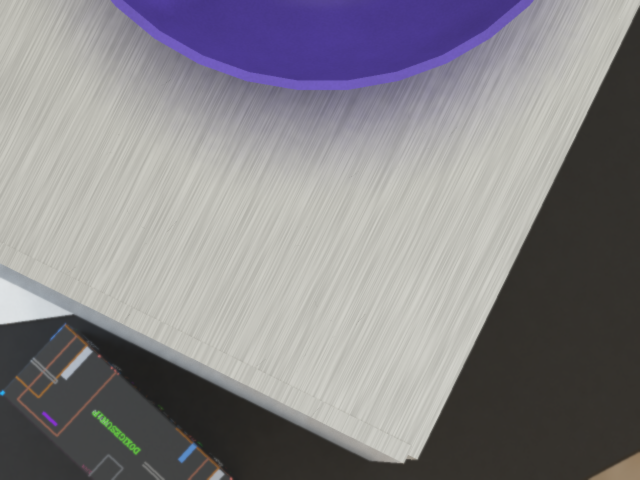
* **point x=561, y=83 camera depth:** 87cm
* **point x=512, y=331 camera depth:** 141cm
* **point x=215, y=344 camera depth:** 86cm
* **point x=540, y=350 camera depth:** 141cm
* **point x=24, y=405 camera depth:** 133cm
* **point x=622, y=49 camera depth:** 142cm
* **point x=9, y=343 depth:** 141cm
